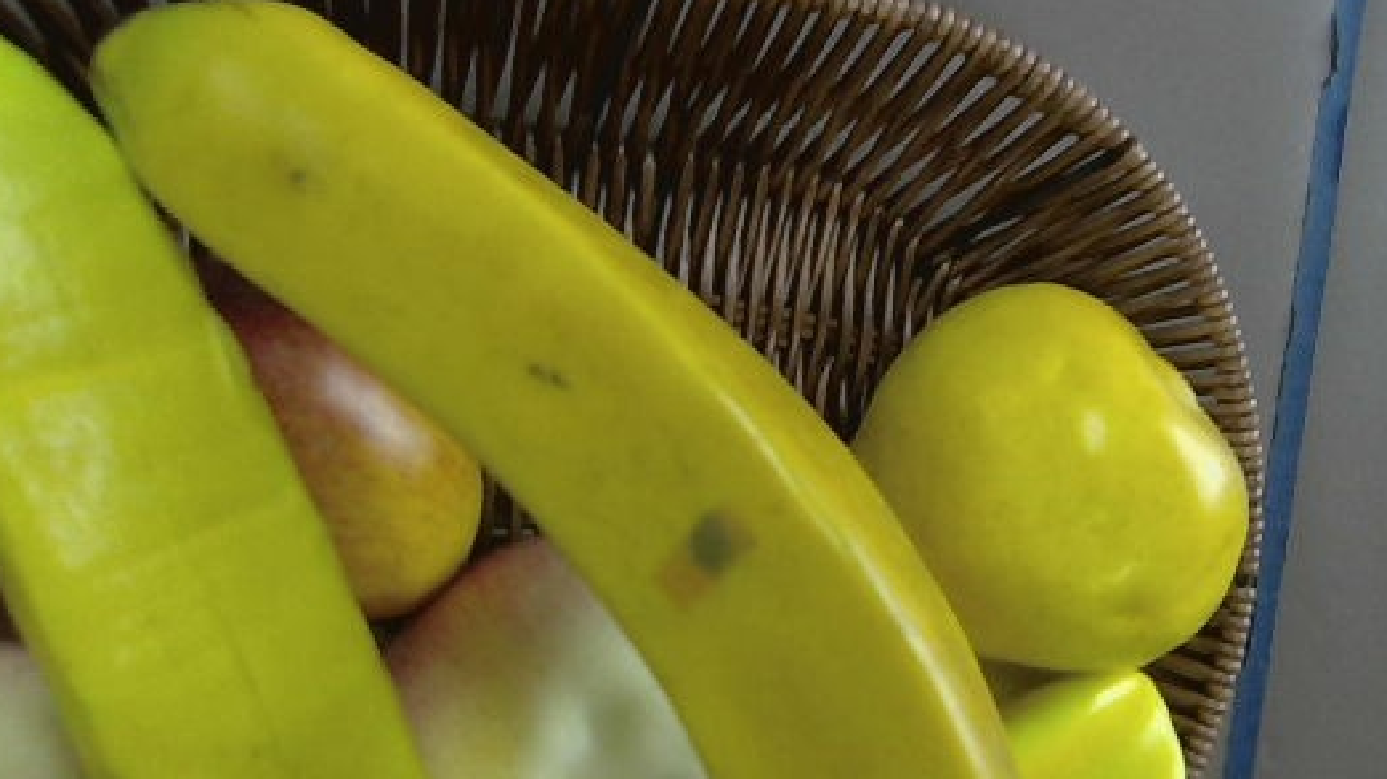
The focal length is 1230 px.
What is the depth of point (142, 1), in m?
0.21
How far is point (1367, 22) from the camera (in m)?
0.35
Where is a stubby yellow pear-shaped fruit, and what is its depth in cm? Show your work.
Pixel: (1053, 466)
Edge pixels: (955, 306), (1165, 651)
Size in the image = √((1165 − 955)² + (651 − 306)²) = 404 px
Real size ≈ 7.8 cm
Distance = focal length × real size ÷ size in the image = 1230 × 7.8 ÷ 404 = 23.7 cm
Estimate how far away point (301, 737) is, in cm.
14.9
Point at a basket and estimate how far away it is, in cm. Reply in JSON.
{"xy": [835, 155], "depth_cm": 26.4}
